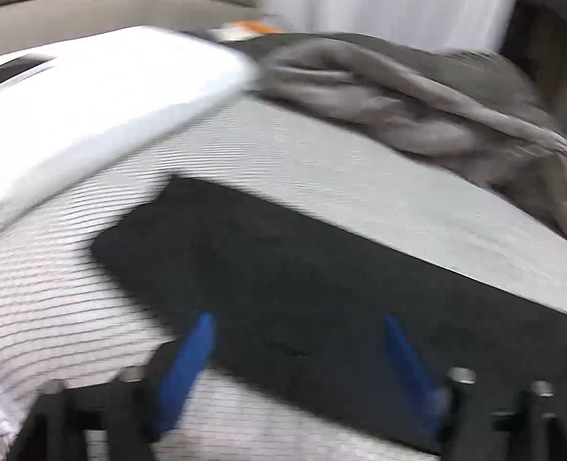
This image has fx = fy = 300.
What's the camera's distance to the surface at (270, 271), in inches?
11.4in
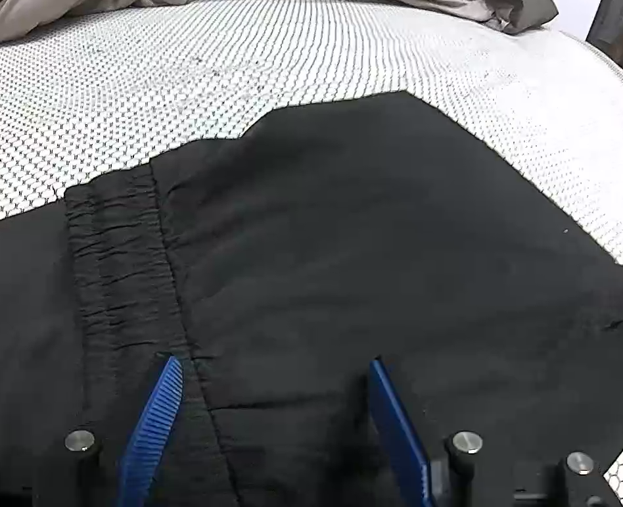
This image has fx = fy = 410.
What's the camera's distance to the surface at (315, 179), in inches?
7.5in
